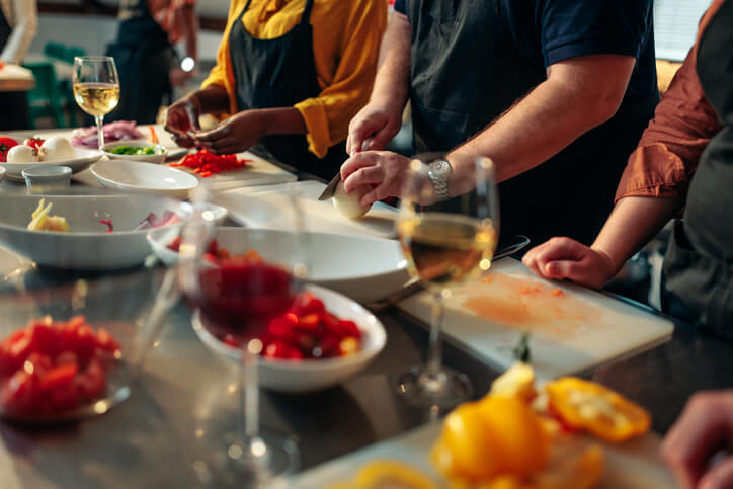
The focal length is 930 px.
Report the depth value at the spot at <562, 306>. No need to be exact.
I'd say 94cm.
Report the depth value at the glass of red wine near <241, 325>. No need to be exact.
I'd say 64cm.
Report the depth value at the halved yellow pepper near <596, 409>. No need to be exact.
I'd say 69cm.
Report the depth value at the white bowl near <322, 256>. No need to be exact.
I'd say 97cm.
